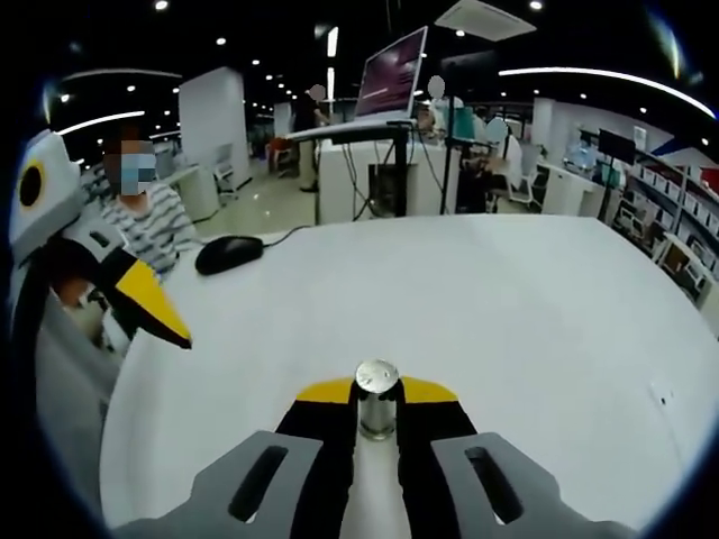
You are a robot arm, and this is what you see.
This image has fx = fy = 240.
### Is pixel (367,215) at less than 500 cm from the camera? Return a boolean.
True

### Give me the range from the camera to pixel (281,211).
Depth: 257 cm.

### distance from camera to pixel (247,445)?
5 cm from the camera.

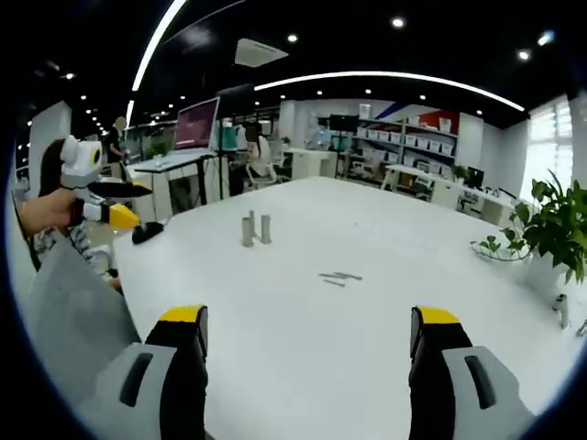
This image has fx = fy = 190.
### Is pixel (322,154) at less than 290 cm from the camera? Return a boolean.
False

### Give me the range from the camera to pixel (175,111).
Depth: 393 cm.

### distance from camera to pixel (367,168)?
448 cm from the camera.

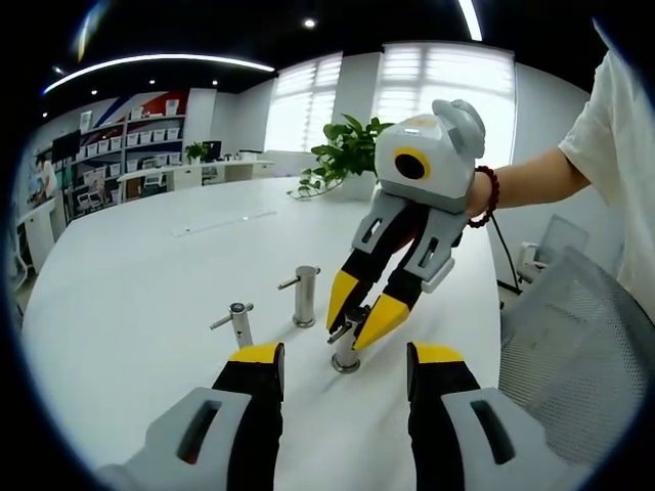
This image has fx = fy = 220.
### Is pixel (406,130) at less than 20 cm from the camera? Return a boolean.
True

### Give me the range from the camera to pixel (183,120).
Depth: 323 cm.

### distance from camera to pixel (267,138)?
381 cm from the camera.

